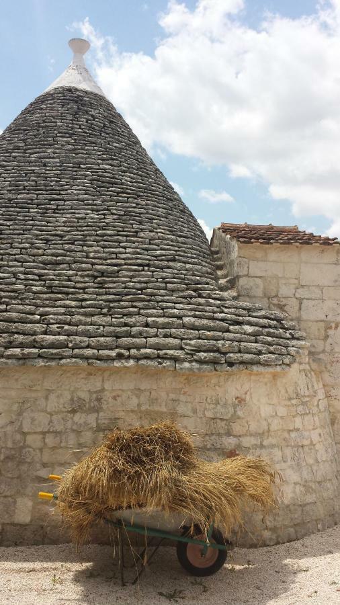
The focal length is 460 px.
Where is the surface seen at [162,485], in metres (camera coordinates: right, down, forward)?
(-0.06, 1.59, 3.97)

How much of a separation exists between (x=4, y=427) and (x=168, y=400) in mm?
1930

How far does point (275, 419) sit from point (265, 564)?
5.31 ft

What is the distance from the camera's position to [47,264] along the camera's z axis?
6.53 meters

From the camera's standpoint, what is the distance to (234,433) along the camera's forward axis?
18.1 feet

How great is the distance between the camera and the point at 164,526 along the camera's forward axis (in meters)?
4.29

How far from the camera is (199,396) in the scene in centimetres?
552

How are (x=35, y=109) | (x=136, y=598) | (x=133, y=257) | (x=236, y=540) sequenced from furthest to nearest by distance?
1. (x=35, y=109)
2. (x=133, y=257)
3. (x=236, y=540)
4. (x=136, y=598)

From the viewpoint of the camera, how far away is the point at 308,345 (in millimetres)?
6379

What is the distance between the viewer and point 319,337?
23.8 feet

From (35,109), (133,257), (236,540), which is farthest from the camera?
(35,109)

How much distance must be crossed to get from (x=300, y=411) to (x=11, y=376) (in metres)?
3.72

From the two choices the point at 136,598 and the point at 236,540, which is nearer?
the point at 136,598

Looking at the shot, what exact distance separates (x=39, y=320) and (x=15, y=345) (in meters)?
0.45

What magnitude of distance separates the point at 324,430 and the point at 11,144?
24.2 ft

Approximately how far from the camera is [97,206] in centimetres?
744

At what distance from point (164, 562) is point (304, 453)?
2254 mm

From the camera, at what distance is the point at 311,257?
7465 mm

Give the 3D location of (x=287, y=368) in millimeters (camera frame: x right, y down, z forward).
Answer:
(1521, 845, 5906)

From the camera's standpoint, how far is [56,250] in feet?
21.9

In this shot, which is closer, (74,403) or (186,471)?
(186,471)

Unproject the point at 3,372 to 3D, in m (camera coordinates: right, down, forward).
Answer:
(-1.97, 0.83, 5.42)

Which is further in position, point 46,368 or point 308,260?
point 308,260
